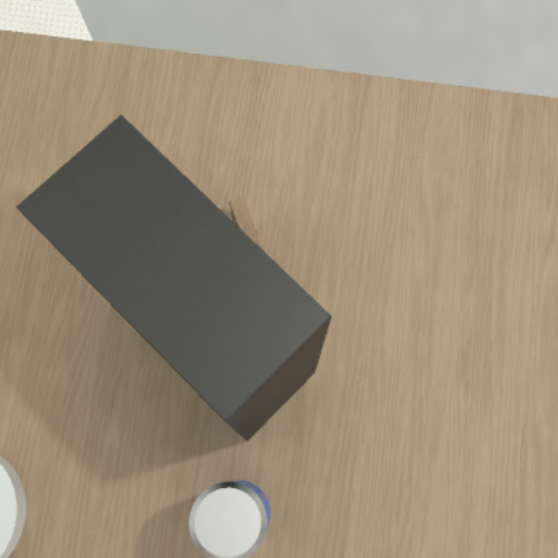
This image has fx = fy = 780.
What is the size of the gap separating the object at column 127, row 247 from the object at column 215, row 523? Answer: roughly 0.032 meters
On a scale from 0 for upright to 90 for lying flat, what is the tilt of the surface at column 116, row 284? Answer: roughly 90 deg
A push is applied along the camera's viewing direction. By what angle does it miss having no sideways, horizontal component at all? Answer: roughly 14 deg
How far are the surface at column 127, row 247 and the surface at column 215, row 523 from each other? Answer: roughly 0.203 meters
